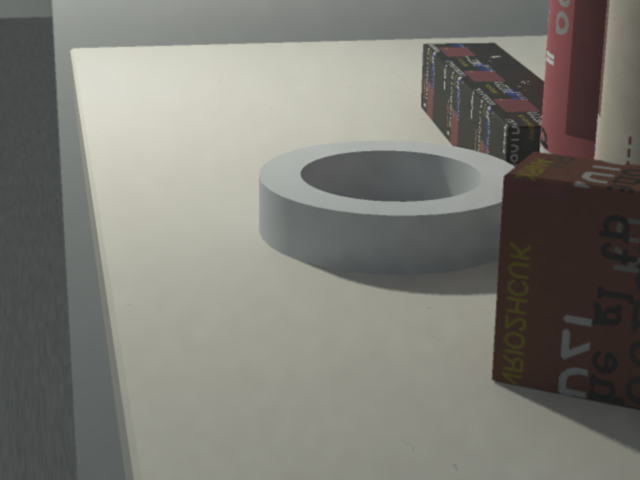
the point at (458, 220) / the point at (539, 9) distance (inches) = 23.7
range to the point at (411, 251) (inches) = 20.3
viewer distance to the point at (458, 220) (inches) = 20.4
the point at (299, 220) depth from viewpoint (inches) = 20.8
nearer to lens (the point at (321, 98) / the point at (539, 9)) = point at (321, 98)
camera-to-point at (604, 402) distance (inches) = 16.3
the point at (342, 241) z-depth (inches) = 20.4
